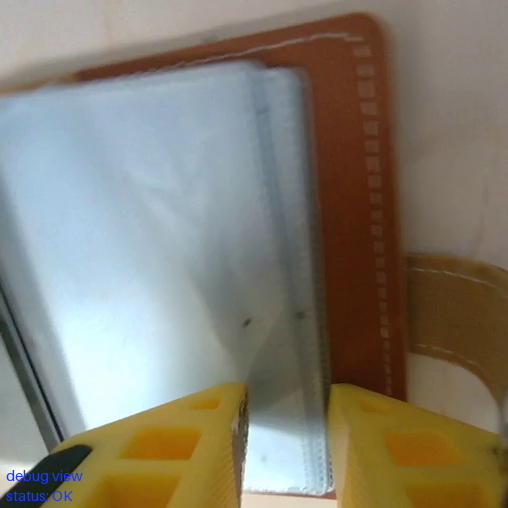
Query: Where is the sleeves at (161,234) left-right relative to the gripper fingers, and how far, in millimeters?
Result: left by 26 millimetres
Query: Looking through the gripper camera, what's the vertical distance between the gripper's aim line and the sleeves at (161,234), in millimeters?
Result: up by 38 millimetres
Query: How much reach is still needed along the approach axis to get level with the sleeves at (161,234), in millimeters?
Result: 8 millimetres
